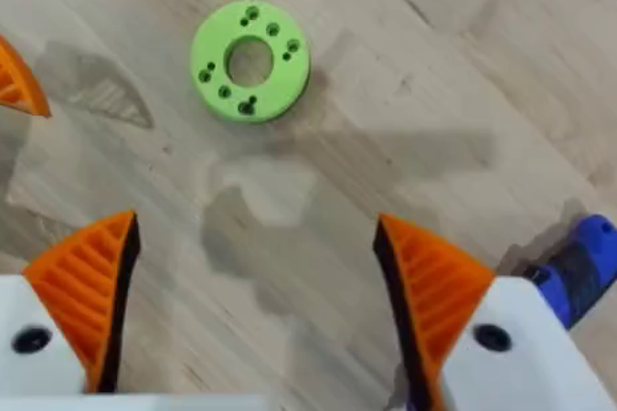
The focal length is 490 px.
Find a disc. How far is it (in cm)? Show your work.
Location: (250, 59)
Opposite edges: (192, 61), (309, 61)
Size in pixels = 309 - 192 = 117 px
True size: about 8.7 cm
Distance from the camera = focal length * true size / size in pixels = 490 * 8.7 / 117 = 36.4 cm
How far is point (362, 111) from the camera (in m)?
0.379
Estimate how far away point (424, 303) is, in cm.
13.2
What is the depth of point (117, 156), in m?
0.400
